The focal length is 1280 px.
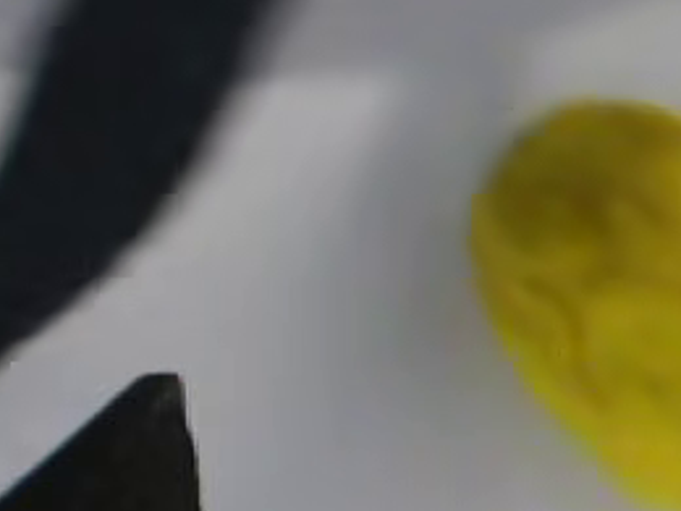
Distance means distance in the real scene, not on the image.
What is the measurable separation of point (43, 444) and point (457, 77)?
0.313ft

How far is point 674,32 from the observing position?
0.732 feet

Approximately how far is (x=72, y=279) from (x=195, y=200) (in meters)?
0.025

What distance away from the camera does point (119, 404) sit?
0.110m

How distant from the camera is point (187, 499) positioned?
117mm

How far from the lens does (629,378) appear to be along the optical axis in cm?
17.8

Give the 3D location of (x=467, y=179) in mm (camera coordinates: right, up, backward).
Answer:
(22, 13, -226)

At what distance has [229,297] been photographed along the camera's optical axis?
0.230 m

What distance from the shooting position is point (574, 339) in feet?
0.588

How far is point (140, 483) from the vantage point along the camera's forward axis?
0.340 ft

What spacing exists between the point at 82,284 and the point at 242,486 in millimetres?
45

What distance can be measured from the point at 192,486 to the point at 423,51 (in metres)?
0.129

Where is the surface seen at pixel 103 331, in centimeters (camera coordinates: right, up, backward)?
(-4.1, -1.3, -23.4)

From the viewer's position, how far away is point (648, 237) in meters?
0.180

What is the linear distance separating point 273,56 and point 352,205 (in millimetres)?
31

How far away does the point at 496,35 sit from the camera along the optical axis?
22.9 centimetres

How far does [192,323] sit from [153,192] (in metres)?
0.024

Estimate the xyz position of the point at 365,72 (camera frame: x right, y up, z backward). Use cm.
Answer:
(0.4, 3.3, -23.2)
